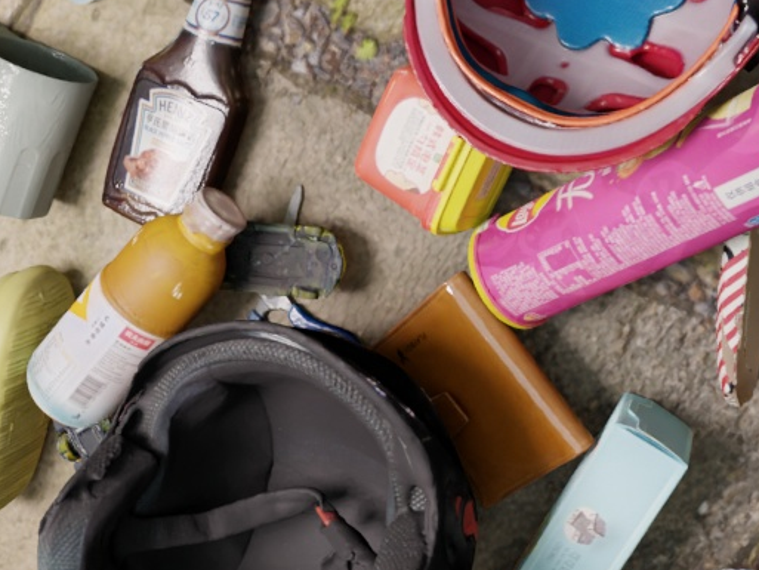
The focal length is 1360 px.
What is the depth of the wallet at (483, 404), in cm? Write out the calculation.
Endpoints: (416, 308), (541, 477)
Real size ≈ 13.3 cm
Size in pixels = √((541 − 416)² + (477 − 308)²) = 210 px
Distance from the camera = focal length × real size / size in pixels = 1360 × 13.3 / 210 = 86.1 cm
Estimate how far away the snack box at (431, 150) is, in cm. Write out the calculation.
Endpoints: (376, 106), (488, 218)
Real size ≈ 9.6 cm
Size in pixels = √((488 − 376)² + (218 − 106)²) = 158 px
Distance from the camera = focal length × real size / size in pixels = 1360 × 9.6 / 158 = 82.6 cm
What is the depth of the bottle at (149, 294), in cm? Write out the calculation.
Endpoints: (228, 196), (46, 415)
Real size ≈ 18.5 cm
Size in pixels = √((228 − 46)² + (415 − 196)²) = 285 px
Distance from the camera = focal length × real size / size in pixels = 1360 × 18.5 / 285 = 88.3 cm
